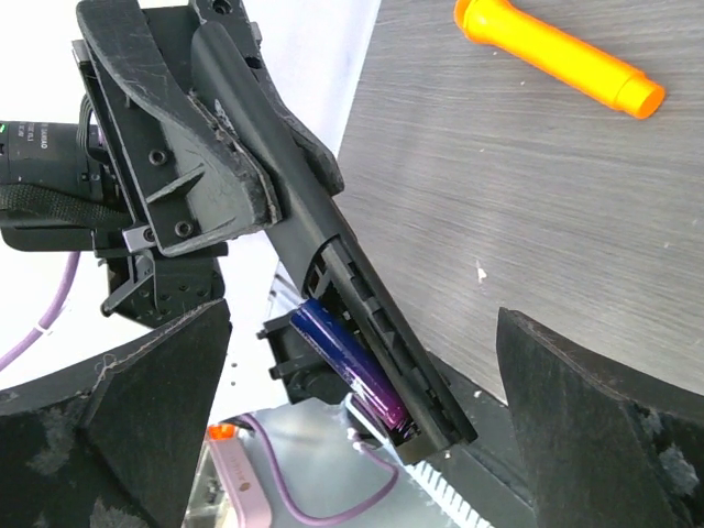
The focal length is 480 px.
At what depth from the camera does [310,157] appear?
0.144 m

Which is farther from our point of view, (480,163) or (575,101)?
(480,163)

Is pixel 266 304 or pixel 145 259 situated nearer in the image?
pixel 145 259

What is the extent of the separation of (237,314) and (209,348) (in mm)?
676

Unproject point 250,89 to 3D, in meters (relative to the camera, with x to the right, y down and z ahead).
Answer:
(-0.031, -0.053, 0.147)

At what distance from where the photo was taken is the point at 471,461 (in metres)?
0.441

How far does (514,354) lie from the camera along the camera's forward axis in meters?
0.131

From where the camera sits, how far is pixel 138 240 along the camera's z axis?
0.197 meters

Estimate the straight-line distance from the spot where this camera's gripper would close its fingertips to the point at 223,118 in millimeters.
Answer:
78

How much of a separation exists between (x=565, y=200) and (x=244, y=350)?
320 millimetres

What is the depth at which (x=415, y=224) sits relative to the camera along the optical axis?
1.805 ft

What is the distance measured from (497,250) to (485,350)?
9.7 centimetres

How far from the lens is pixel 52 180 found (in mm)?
253

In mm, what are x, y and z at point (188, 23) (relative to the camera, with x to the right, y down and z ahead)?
(-68, -100, 199)

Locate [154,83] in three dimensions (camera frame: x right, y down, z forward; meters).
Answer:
(-0.070, -0.064, 0.170)

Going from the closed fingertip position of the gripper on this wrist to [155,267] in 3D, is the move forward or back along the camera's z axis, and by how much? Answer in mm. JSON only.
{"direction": "forward", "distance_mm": 141}

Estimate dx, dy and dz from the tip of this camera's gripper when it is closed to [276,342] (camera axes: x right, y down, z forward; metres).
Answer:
(-0.075, 0.058, 0.309)

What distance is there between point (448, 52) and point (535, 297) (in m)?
0.304

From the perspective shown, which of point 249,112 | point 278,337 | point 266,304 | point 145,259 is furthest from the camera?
point 266,304

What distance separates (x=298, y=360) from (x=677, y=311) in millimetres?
306

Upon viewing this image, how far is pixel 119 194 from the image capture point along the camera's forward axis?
0.908 ft

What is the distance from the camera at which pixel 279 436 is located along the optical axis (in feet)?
2.399

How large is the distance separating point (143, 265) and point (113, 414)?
24.2 cm

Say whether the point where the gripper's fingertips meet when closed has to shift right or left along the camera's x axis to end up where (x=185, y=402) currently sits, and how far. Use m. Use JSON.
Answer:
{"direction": "left", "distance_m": 0.044}

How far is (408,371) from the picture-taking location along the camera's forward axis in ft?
0.378

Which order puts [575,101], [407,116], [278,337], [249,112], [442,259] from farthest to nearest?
[407,116], [442,259], [278,337], [575,101], [249,112]
